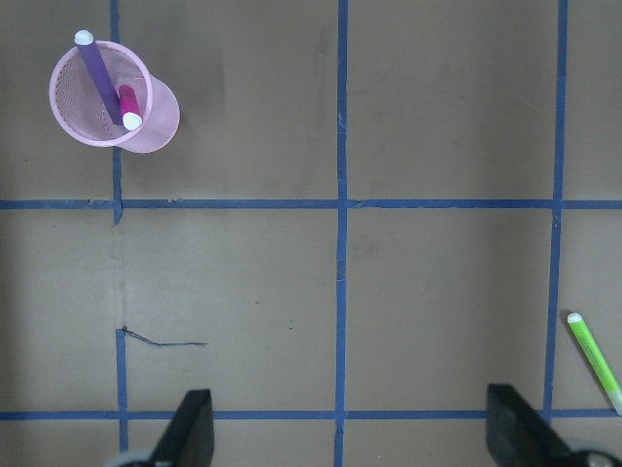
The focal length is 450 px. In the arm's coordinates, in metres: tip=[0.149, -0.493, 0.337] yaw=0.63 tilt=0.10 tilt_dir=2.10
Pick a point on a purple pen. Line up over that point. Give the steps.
Purple pen: pixel (87, 46)
Spot straight below the gripper: (322, 282)
Gap right in the image ≈ -0.179 m
Gap up in the image ≈ 0.202 m
Image right, in the arm's axes = (cos(yaw), sin(yaw)) = (cos(0.63), sin(0.63)) = (0.808, 0.589)
Image up, in the arm's axes = (-sin(yaw), cos(yaw)) = (-0.589, 0.808)
Move = gap right · image right + gap up · image up = -0.179 · (0.808, 0.589) + 0.202 · (-0.589, 0.808) = (-0.264, 0.058) m
New position = tip + move = (0.149, -0.493) + (-0.264, 0.058) = (-0.115, -0.435) m
Length of the move = √((-0.264)² + 0.058²) = 0.270 m
Lined up to begin with (within 0.02 m)? 0.270 ≥ 0.02, so no
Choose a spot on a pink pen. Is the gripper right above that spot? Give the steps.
Pink pen: pixel (132, 121)
Spot straight below the gripper: (322, 282)
Gap right in the image ≈ -0.165 m
Gap up in the image ≈ 0.156 m
Image right, in the arm's axes = (cos(yaw), sin(yaw)) = (cos(0.63), sin(0.63)) = (0.808, 0.589)
Image up, in the arm's axes = (-sin(yaw), cos(yaw)) = (-0.589, 0.808)
Move = gap right · image right + gap up · image up = -0.165 · (0.808, 0.589) + 0.156 · (-0.589, 0.808) = (-0.225, 0.029) m
New position = tip + move = (0.149, -0.493) + (-0.225, 0.029) = (-0.076, -0.464) m
Length of the move = √((-0.225)² + 0.029²) = 0.227 m
Lined up (within 0.02 m)? 0.227 ≥ 0.02, so no
